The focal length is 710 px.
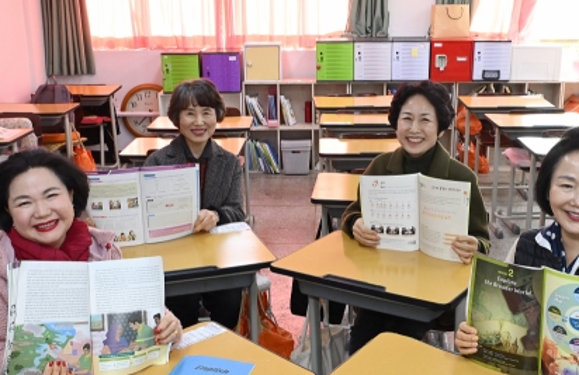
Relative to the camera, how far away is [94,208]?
269cm

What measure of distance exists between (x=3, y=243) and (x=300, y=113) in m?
6.24

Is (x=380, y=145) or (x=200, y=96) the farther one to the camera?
(x=380, y=145)

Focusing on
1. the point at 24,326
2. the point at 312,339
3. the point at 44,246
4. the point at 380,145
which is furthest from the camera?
the point at 380,145

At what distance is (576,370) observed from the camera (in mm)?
1658

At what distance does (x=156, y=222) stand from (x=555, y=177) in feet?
5.10

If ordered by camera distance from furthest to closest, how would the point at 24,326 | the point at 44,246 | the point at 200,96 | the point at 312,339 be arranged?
the point at 200,96
the point at 312,339
the point at 44,246
the point at 24,326

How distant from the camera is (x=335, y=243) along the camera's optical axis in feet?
9.45

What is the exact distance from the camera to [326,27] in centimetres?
783

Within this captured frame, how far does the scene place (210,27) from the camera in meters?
7.82

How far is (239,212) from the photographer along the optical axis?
10.9ft

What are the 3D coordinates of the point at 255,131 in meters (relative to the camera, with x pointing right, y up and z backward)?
(-0.37, 0.61, -7.80)

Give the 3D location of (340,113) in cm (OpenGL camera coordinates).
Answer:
(44, 63, -611)

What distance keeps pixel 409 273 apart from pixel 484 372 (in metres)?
0.73

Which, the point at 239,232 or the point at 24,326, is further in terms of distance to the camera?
the point at 239,232

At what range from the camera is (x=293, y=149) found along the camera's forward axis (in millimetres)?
7350

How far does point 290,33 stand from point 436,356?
634 centimetres

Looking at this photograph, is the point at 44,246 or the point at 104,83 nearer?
the point at 44,246

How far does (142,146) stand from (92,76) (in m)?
3.25

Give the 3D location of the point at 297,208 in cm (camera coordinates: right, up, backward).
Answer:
(7, -18, -614)

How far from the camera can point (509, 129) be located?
5.36 metres

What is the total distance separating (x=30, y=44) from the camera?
7.38m

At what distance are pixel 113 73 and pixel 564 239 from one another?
665 cm
